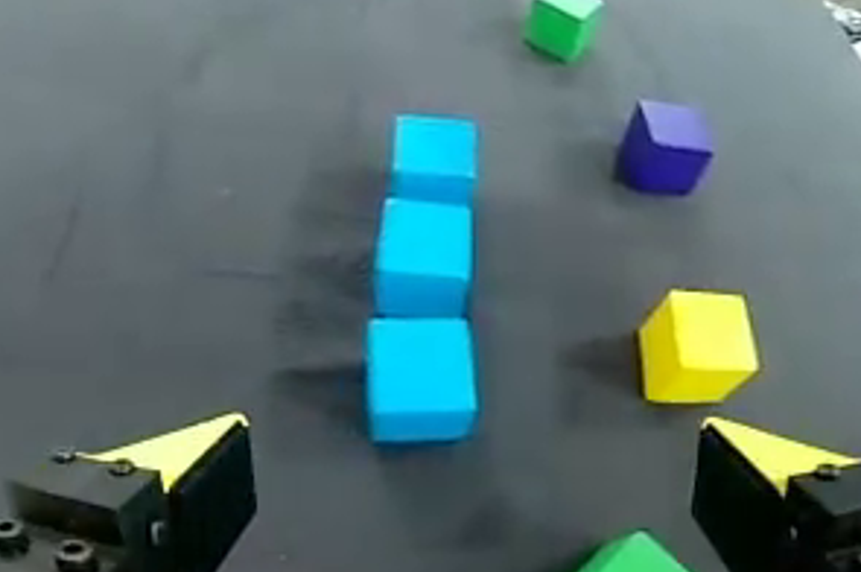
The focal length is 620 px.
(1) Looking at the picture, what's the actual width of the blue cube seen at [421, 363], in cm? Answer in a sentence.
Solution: The span of the blue cube seen at [421, 363] from edge to edge is 3.1 cm.
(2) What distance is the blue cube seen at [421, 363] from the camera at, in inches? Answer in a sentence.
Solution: The distance from the camera to the blue cube seen at [421, 363] is 7.0 in.
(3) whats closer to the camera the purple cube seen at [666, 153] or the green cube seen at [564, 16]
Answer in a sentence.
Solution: From the camera's viewpoint, the closer of the purple cube seen at [666, 153] and the green cube seen at [564, 16] is the purple cube.
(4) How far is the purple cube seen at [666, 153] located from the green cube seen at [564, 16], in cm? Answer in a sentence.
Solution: Measured in 3D, the distance from the purple cube seen at [666, 153] to the green cube seen at [564, 16] is 10.2 cm.
